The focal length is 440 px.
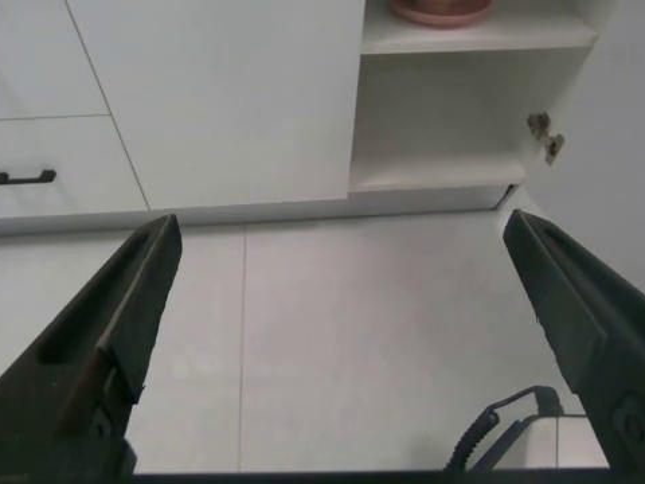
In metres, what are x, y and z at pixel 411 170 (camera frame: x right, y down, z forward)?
(0.176, -0.141, 0.874)

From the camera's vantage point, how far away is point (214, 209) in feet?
2.90

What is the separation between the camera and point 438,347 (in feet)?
2.52

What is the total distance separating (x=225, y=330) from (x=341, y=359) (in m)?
0.21

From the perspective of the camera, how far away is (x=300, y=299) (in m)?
0.82

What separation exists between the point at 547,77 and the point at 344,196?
0.41m

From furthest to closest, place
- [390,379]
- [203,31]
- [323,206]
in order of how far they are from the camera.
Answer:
[323,206] → [390,379] → [203,31]

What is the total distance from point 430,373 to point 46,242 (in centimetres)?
79.4

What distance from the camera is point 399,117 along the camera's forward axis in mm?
975

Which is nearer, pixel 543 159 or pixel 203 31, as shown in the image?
pixel 203 31

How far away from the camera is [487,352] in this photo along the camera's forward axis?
76.5cm

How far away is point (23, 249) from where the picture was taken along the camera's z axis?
874 millimetres

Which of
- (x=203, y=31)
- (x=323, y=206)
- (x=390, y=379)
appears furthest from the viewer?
(x=323, y=206)

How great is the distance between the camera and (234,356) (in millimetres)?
744

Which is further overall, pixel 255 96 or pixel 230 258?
pixel 230 258

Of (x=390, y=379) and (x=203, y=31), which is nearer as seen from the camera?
(x=203, y=31)

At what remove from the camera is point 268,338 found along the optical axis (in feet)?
2.52

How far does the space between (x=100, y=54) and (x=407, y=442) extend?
70.7 cm

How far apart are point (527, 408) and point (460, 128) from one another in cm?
57.2

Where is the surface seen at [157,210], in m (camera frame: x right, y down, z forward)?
(-0.316, -0.060, 0.841)

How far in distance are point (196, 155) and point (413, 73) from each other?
623 mm

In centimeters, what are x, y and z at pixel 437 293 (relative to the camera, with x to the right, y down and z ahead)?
(21.8, 9.8, 83.8)

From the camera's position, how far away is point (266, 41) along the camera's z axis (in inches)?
23.34
